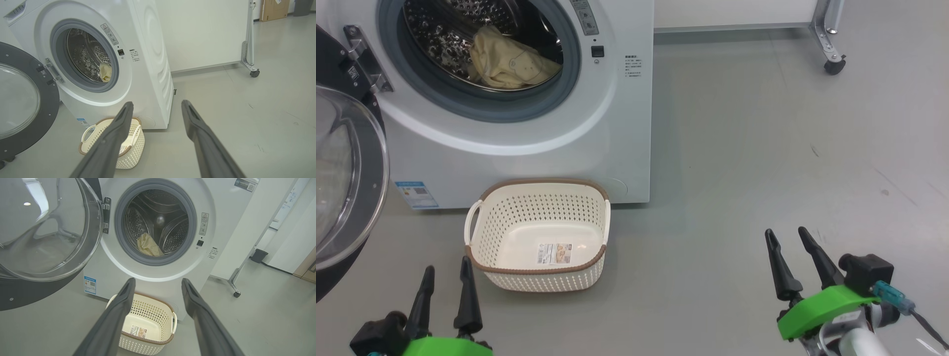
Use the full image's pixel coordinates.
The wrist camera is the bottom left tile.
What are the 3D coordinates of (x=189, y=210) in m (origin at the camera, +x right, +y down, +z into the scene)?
(0.116, -0.200, 0.442)

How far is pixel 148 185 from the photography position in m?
0.423

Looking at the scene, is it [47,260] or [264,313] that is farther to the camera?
[264,313]

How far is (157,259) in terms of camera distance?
55.9 centimetres

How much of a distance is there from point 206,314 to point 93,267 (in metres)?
0.623

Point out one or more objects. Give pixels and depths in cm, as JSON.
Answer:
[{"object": "black caster", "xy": [236, 293], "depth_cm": 115.6}, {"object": "cream perforated basket", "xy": [148, 317], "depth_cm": 64.7}, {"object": "white washing machine", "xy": [227, 215], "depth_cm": 42.3}]

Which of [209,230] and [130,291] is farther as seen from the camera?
[209,230]

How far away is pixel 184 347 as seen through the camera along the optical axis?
579 mm

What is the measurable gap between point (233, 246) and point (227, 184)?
0.896 metres

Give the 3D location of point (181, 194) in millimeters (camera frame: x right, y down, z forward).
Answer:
(82, -250, 423)

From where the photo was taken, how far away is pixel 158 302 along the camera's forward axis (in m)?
0.617

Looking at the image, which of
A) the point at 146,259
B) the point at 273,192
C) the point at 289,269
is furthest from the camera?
the point at 289,269

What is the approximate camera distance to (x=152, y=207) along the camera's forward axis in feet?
2.543

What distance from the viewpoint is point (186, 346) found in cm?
58.6

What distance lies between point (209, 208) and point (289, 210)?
3.905 m

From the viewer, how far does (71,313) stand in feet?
1.882

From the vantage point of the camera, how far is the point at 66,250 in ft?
1.153

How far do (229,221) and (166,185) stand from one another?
262mm
